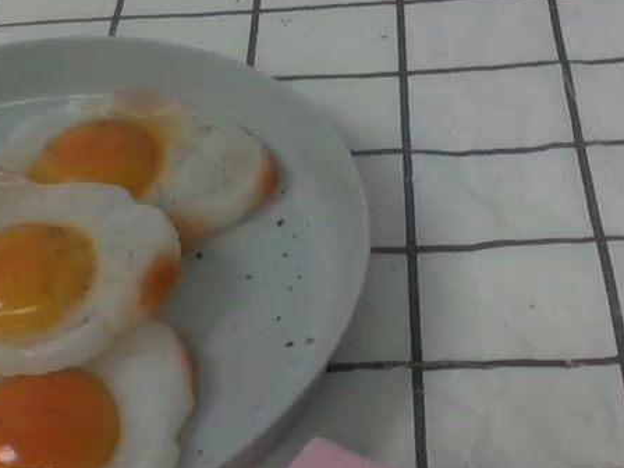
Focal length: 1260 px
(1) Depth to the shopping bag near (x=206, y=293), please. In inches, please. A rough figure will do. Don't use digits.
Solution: Not in this picture.
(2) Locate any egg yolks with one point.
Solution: (x=20, y=276)
